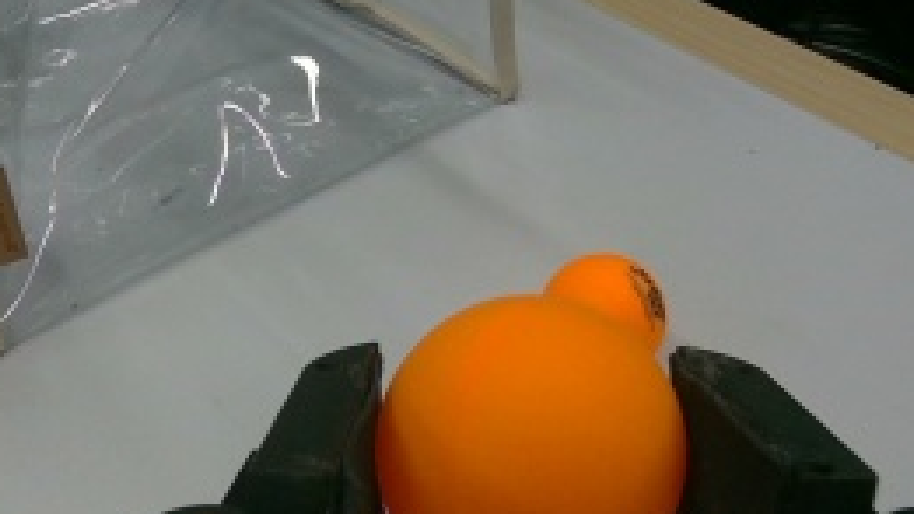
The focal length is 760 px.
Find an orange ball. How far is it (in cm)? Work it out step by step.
Location: (604, 281)
Opposite edges: (568, 267), (665, 315)
Size in the image = sqrt((665 - 568)^2 + (315 - 267)^2) = 108 px
True size: about 3.2 cm
Distance = focal length * true size / size in the image = 760 * 3.2 / 108 = 22.5 cm
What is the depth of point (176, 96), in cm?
34.8
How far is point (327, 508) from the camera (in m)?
0.07
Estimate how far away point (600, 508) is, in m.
0.08
